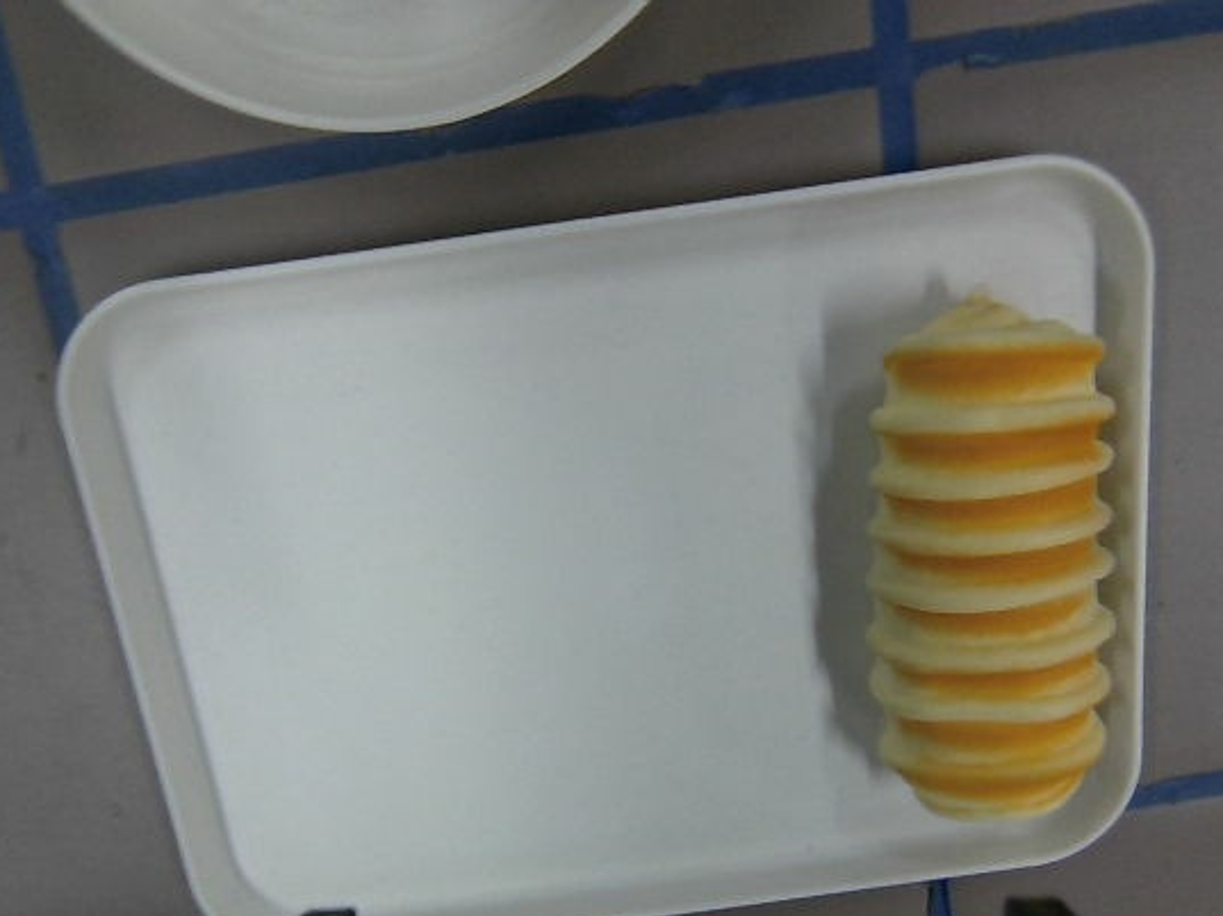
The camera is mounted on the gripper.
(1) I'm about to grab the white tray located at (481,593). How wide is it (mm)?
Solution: 312 millimeters, roughly.
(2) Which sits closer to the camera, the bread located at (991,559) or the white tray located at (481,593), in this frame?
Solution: Going with the bread.
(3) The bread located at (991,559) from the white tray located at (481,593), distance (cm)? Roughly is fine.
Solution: Looks like 15 centimeters.
